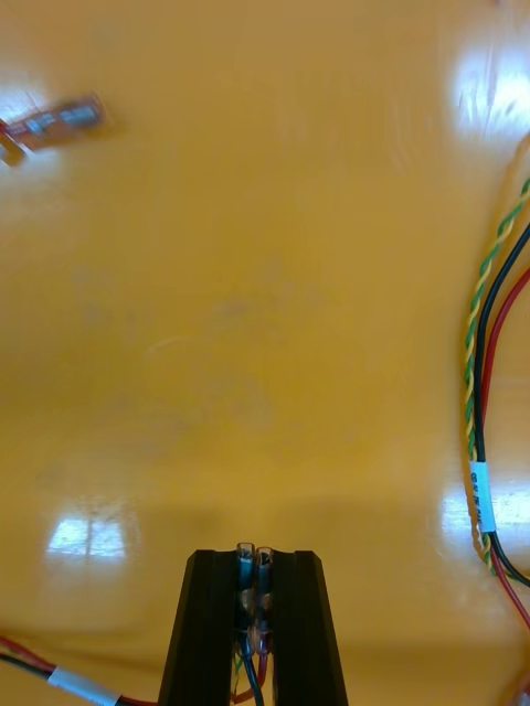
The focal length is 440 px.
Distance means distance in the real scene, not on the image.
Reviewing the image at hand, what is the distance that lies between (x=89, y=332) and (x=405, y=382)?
87 millimetres

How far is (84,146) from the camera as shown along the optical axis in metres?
0.10

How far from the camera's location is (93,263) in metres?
0.11

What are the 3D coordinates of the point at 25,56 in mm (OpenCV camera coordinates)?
(-53, -69, 100)

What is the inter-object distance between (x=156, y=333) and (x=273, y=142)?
5.7 centimetres

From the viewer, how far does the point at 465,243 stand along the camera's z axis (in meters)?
0.11

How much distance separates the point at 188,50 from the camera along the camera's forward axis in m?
0.10

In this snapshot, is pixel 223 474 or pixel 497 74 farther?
pixel 223 474

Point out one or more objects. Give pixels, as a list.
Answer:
- cable (245,601)

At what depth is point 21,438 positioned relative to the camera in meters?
0.13

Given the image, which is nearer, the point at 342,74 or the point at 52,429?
the point at 342,74

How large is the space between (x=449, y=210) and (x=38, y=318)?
110 millimetres

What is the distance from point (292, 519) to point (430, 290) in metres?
0.08

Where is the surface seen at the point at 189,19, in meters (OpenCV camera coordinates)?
(-0.015, -0.076, 0.098)

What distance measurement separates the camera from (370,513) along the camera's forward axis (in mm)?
131

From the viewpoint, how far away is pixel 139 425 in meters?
0.12

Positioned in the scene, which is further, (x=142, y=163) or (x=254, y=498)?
(x=254, y=498)

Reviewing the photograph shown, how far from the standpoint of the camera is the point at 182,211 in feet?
0.36
